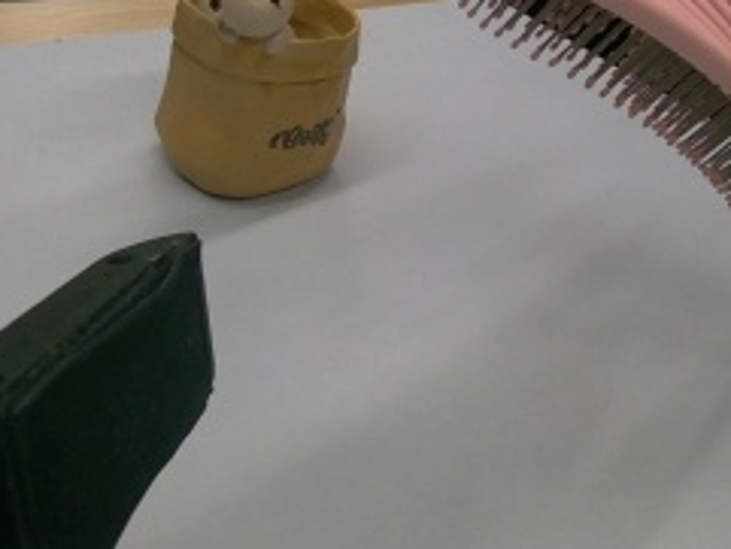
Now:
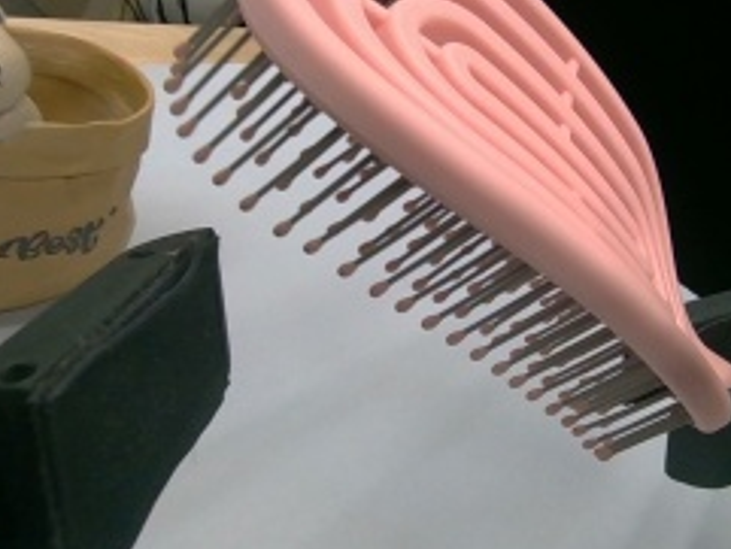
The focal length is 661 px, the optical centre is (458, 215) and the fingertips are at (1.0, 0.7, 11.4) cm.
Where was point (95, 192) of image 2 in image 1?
[328, 95]
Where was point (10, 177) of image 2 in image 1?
[280, 83]
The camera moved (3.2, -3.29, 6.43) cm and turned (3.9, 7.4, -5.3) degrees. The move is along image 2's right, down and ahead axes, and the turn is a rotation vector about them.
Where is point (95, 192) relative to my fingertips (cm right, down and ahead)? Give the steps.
Match in image 1: (328, 95)
Lens distortion: small
Corrected for the turn = (328, 95) rotated by (-3.9, -7.4, 5.3) degrees = (249, 122)
Parallax in x = 249 - 95 = 154 px
Pixels from centre = 249 - 458 = -209 px
Depth = (focal length × move right - pixels from centre × move ahead) / parallax = (661 × 3.2 - (-209) × 6.43) / 154 = (2115.2 - (-1343.87)) / 154 = 3459.07 / 154 = 22.5 cm
Right of the camera = (x - centre x) × depth / focal length = (95 - 458) × 22.5 / 661 = -12.4 cm
Down from the camera = (y - centre y) × depth / focal length = (192 - 215) × 22.5 / 661 = -0.8 cm
From the fingertips = (right, down, depth) - fingertips = (-12.4, -0.8, 22.5) - (1.0, 0.7, 11.4) = (-13.4, -1.5, 11.1) cm
Between the fingers? no
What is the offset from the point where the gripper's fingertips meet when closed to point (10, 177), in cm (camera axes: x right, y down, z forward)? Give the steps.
Match in image 1: (280, 83)
Lens distortion: small
Corrected for the turn = (280, 83) rotated by (-3.9, -7.4, 5.3) degrees = (199, 104)
Parallax in x = 199 - 10 = 189 px
Pixels from centre = 199 - 458 = -259 px
Depth = (focal length × move right - pixels from centre × move ahead) / parallax = (661 × 3.2 - (-259) × 6.43) / 189 = (2115.2 - (-1665.37)) / 189 = 3780.57 / 189 = 20.0 cm
Right of the camera ≈ -13.7 cm
Down from the camera ≈ -1.2 cm
From the fingertips = (right, down, depth) - fingertips = (-13.7, -1.2, 20.0) - (1.0, 0.7, 11.4) = (-14.7, -1.9, 8.6) cm
Between the fingers? no
